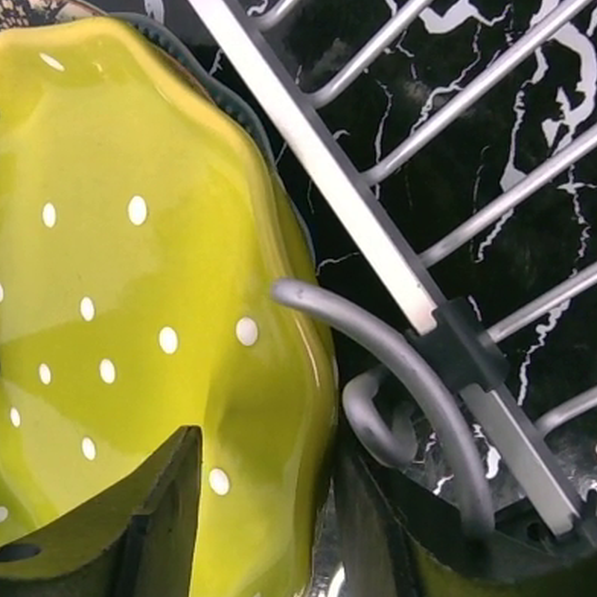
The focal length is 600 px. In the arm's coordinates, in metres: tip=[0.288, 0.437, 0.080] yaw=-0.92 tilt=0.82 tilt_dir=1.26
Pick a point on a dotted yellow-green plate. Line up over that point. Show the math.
Dotted yellow-green plate: at (105, 232)
Where the gripper would land: (265, 442)
Offset right in the picture ≈ -0.059 m
Offset up in the picture ≈ 0.051 m
Picture right, in the arm's axes = (cos(yaw), sin(yaw)) = (cos(-0.92), sin(-0.92)) = (0.606, -0.796)
Picture up, in the arm's axes = (-sin(yaw), cos(yaw)) = (0.796, 0.606)
Move = offset right × picture right + offset up × picture up = -0.059 × (0.606, -0.796) + 0.051 × (0.796, 0.606) = (0.005, 0.078) m
Target = tip + move = (0.288, 0.437) + (0.005, 0.078) = (0.293, 0.515) m
Distance to move = √(0.005² + 0.078²) = 0.078 m
Lined up already (within 0.02 m)? 0.078 ≥ 0.02, so no
